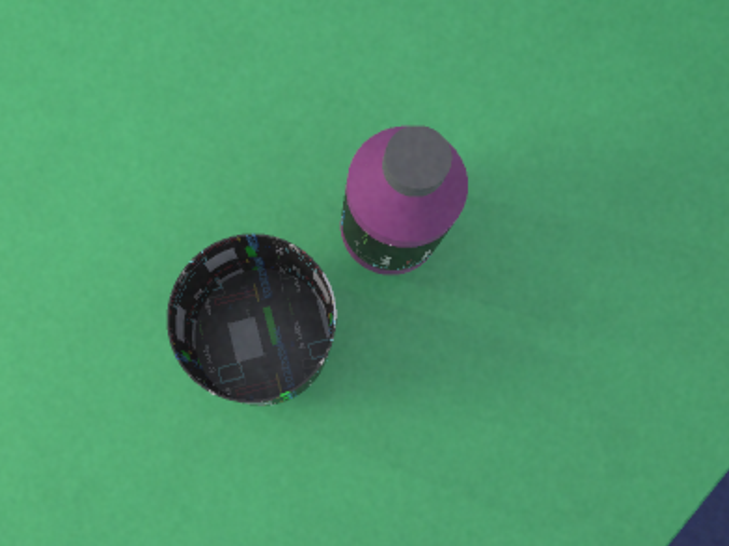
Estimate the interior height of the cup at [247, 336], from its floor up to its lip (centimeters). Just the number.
8
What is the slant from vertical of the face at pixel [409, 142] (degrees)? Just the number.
90
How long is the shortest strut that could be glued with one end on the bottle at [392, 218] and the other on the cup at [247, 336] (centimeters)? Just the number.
3
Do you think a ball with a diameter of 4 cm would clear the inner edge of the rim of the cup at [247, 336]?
yes
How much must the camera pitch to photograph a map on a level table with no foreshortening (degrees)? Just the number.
12
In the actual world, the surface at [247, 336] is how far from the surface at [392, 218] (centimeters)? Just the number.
13
